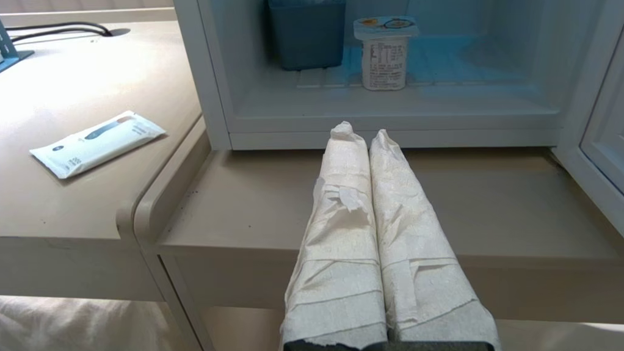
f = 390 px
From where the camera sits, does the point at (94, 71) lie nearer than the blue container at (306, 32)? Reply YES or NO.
NO

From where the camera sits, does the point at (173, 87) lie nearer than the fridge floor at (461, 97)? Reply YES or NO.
NO

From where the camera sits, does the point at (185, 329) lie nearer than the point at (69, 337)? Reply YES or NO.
YES

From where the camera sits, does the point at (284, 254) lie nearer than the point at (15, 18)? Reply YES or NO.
YES

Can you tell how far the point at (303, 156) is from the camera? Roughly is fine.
434 mm

